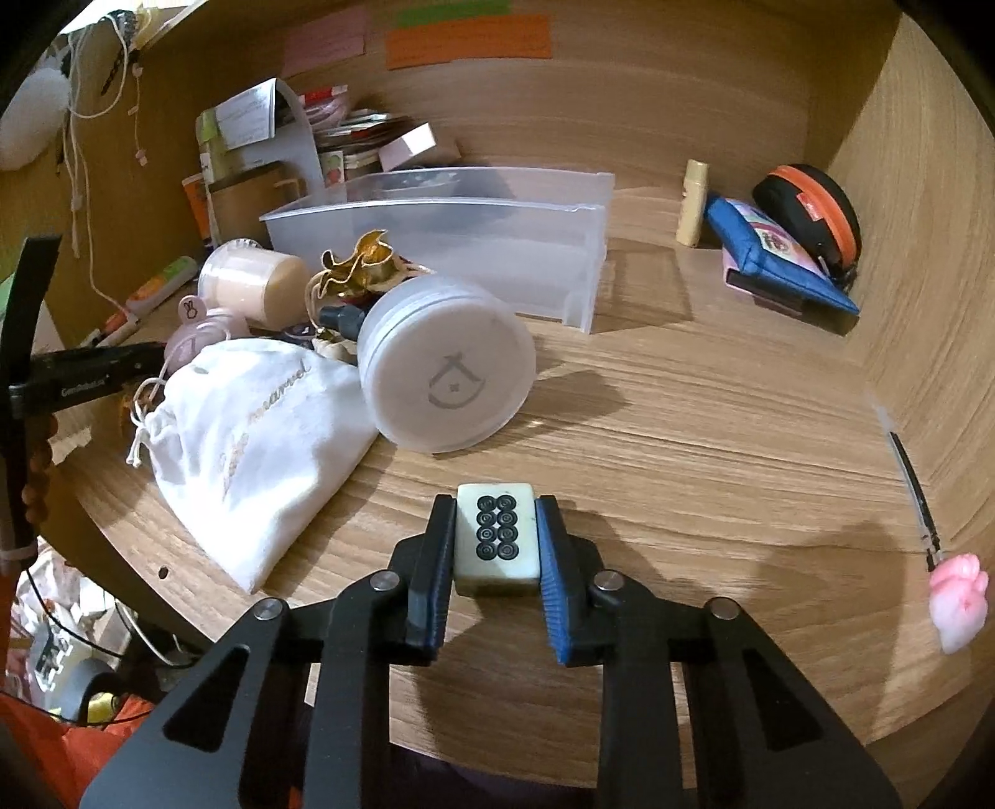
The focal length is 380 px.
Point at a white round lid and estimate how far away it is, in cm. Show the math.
Position in the image: (447, 372)
Endpoints: (364, 392), (533, 343)
Apparent size = √((533 - 364)² + (392 - 343)²) = 176 px
Real size ≈ 6.1 cm
Depth = focal length × real size / apparent size = 380 × 6.1 / 176 = 13.2 cm
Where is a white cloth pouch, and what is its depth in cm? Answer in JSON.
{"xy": [257, 430], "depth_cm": 12.3}
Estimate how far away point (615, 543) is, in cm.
12.0
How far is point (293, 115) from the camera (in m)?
0.267
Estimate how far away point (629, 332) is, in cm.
21.9
